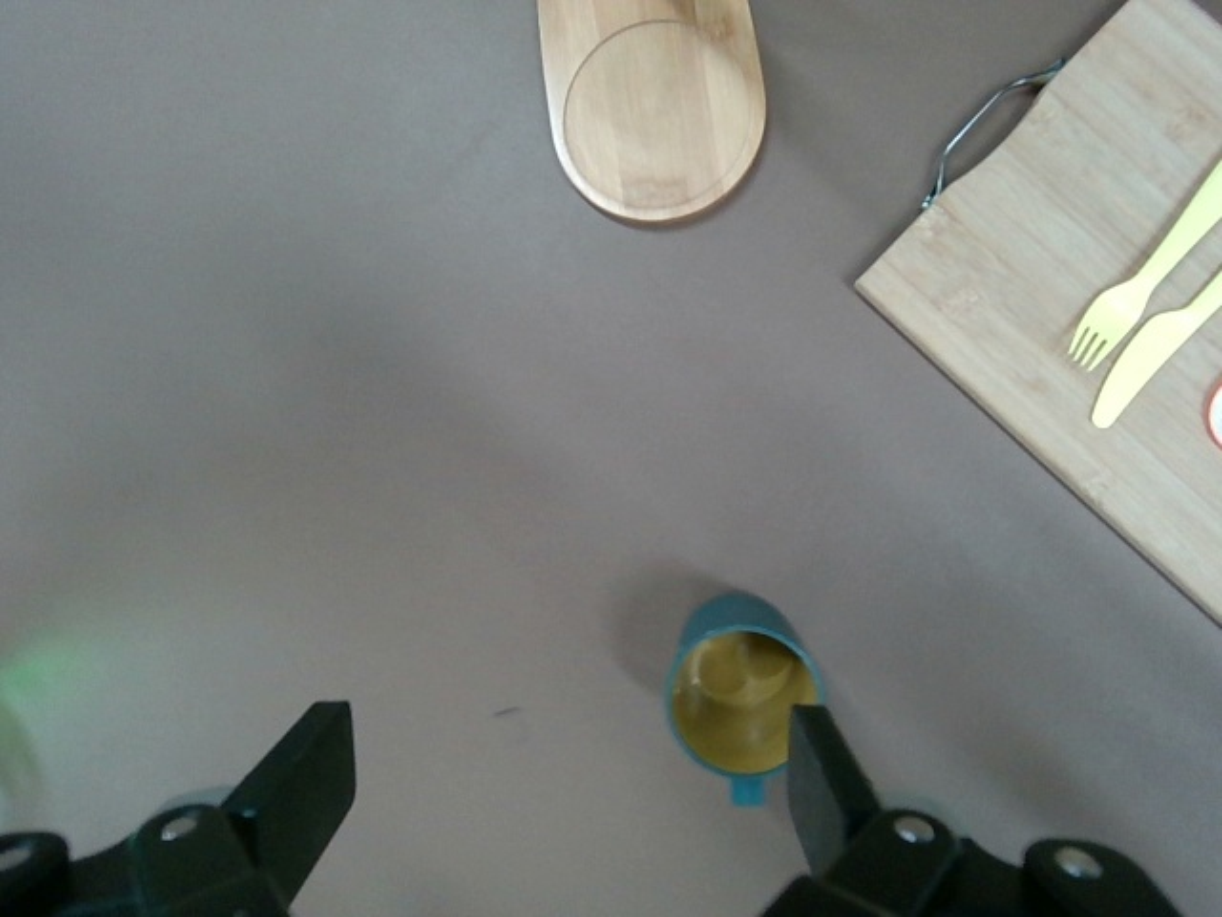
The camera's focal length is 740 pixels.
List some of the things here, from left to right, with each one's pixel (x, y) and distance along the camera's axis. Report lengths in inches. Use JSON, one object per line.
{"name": "wooden cutting board", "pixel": [657, 107], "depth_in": 18.6}
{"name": "blue mug", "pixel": [739, 669], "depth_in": 18.8}
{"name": "wooden cutting board", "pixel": [993, 281], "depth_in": 17.4}
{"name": "yellow fork", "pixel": [1119, 308], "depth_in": 16.8}
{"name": "yellow knife", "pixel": [1165, 333], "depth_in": 16.7}

